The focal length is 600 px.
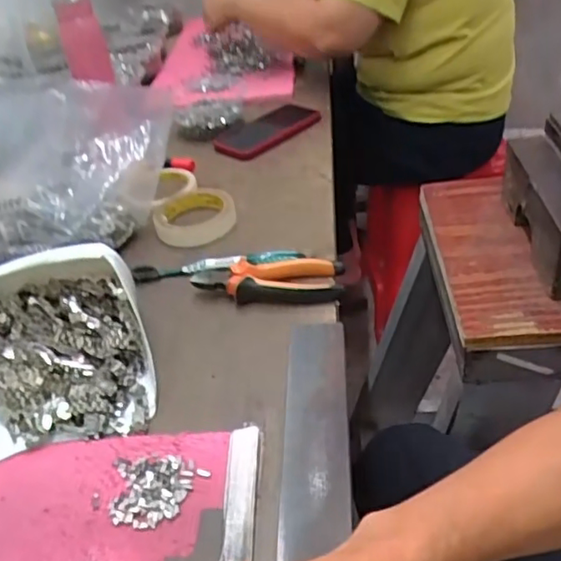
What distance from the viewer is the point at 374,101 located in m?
1.279

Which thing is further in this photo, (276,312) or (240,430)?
(276,312)

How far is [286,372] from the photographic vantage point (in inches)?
19.95

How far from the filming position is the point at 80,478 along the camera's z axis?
0.446 metres

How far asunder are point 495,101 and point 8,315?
3.344 ft

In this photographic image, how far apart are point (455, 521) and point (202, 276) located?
356 mm

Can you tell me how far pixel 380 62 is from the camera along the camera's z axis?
1198 millimetres

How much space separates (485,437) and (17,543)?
1.550 feet

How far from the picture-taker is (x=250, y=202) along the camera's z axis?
2.457ft

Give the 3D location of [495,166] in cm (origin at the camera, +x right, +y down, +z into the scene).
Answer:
(46.6, -24.7, 129.5)

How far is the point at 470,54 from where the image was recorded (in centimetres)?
112.6

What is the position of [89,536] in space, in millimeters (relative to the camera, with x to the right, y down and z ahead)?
(-130, 174, 407)

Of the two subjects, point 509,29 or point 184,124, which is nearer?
point 184,124

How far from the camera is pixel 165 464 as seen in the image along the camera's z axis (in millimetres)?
441

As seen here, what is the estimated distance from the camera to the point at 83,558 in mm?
395

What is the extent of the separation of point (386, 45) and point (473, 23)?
164 millimetres

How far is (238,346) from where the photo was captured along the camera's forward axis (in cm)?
55.3

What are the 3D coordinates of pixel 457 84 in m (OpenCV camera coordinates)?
(0.341, -0.376, 1.146)

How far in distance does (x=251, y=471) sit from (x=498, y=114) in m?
1.042

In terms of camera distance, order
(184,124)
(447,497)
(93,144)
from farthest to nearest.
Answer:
(184,124)
(93,144)
(447,497)

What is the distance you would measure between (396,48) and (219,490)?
0.982m

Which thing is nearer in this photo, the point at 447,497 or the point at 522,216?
the point at 447,497

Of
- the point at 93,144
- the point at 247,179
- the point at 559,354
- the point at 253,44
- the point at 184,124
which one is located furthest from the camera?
the point at 253,44
